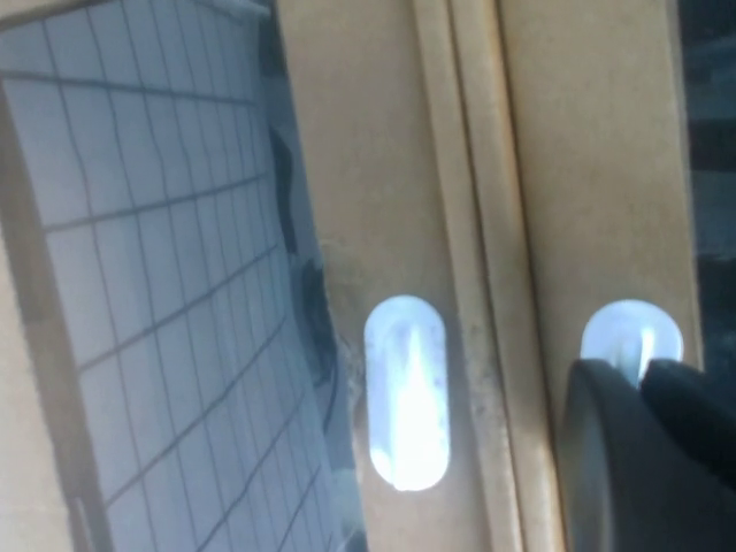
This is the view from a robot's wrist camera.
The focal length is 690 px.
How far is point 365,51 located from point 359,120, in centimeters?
1.2 cm.
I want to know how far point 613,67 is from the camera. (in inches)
4.7 in.
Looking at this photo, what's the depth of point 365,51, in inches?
5.1 in.
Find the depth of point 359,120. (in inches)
5.3 in.
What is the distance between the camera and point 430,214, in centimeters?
13.3 cm.
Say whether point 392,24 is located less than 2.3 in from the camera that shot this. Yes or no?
No.
